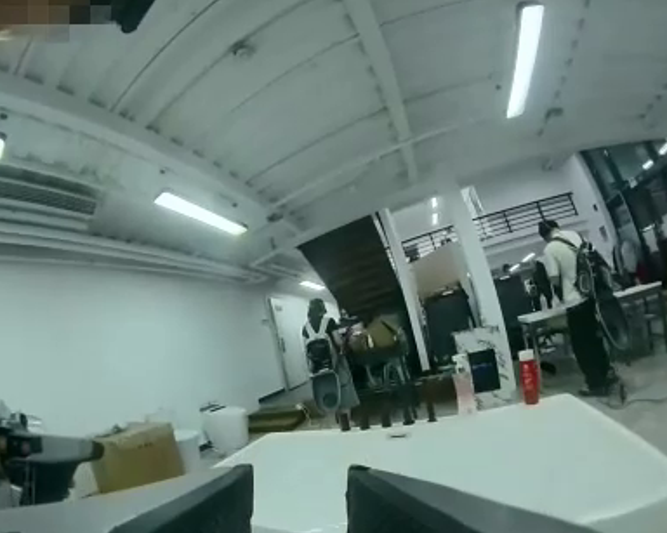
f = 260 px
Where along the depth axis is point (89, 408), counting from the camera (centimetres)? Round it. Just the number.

166

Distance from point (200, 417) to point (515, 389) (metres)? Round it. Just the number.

3.89

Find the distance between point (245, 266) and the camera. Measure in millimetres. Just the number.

4461

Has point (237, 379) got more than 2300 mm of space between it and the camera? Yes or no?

Yes

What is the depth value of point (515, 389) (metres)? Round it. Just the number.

2.34

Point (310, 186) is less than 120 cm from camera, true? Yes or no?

No

